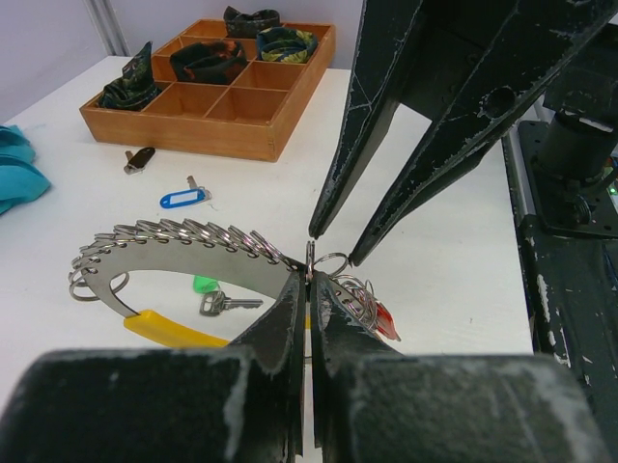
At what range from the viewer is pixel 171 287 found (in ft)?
1.089

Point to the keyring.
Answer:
(183, 258)

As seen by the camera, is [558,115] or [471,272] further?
[558,115]

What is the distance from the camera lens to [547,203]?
37.2 centimetres

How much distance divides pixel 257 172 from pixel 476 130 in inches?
13.77

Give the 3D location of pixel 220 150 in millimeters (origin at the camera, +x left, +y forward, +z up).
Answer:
(116, 462, 98)

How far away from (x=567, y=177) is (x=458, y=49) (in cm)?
32.7

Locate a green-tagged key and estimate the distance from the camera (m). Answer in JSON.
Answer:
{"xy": [214, 297], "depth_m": 0.321}

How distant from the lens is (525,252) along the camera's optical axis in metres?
0.347

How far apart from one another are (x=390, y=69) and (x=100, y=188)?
1.361 ft

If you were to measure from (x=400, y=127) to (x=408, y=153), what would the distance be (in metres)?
0.060

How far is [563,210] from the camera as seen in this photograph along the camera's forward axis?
363 mm

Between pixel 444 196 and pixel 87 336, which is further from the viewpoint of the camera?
pixel 444 196

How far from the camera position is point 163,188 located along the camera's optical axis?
43.0 centimetres

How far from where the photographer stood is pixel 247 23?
1.968 feet

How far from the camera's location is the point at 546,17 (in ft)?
0.309

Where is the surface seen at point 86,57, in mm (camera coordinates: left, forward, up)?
(431, 703, 328)

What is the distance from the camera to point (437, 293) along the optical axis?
317 millimetres

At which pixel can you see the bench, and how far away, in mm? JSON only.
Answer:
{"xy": [444, 270], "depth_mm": 333}

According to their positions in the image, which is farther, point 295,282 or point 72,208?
point 72,208
